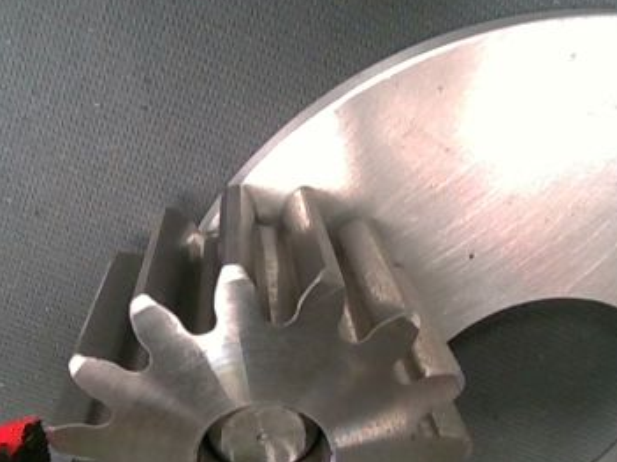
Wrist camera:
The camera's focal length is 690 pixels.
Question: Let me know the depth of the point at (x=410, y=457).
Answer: Estimated at 8.0 centimetres.

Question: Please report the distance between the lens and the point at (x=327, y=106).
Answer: Close to 9.7 centimetres.

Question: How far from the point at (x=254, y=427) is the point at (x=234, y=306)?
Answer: Around 2.1 centimetres.

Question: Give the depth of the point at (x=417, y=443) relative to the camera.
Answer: Roughly 7.9 centimetres from the viewpoint.

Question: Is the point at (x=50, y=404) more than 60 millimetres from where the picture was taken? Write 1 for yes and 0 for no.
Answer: 1

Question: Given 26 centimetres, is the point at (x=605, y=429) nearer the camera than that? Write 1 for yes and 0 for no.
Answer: 1

